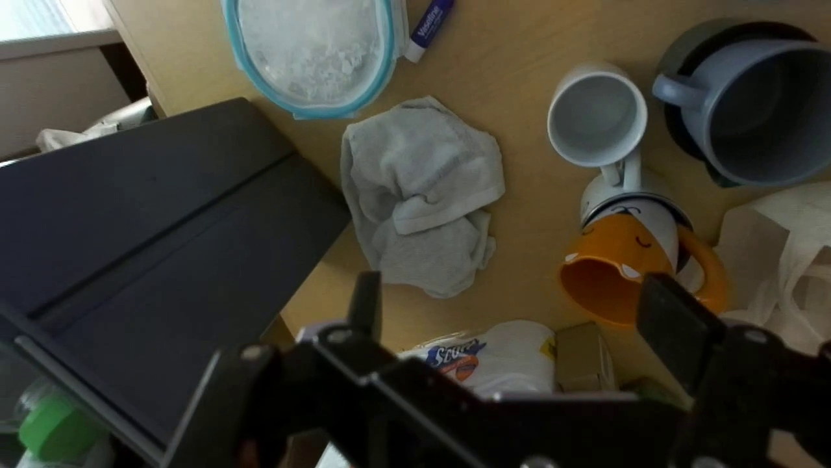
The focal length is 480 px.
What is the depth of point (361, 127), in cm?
48.5
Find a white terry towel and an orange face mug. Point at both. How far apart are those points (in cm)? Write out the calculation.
White terry towel: pixel (422, 177), depth ≈ 48.3 cm
Orange face mug: pixel (624, 249), depth ≈ 36.4 cm
Offset in the image plane ≈ 16.8 cm
Depth offset = 48.3 − 36.4 = 11.9 cm
Straight-line distance = √(offset in the image plane² + depth offset²) = √(16.8² + 11.9²) = 20.6 cm
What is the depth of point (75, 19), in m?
1.430
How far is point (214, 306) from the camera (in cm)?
36.1
